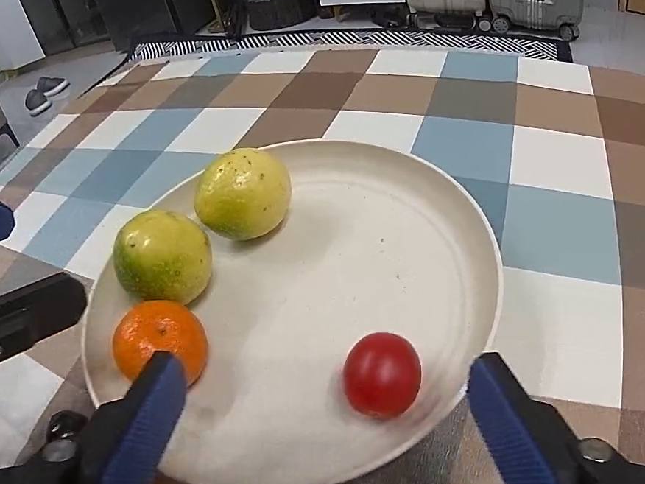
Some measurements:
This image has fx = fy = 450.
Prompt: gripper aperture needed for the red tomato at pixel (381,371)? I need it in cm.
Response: About 2.8 centimetres.

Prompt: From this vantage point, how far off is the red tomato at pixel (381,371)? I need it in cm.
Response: Close to 15.6 centimetres.

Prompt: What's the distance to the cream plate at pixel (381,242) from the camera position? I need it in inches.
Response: 9.0 inches.

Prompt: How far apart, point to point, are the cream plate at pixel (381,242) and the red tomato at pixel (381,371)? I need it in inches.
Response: Close to 3.4 inches.

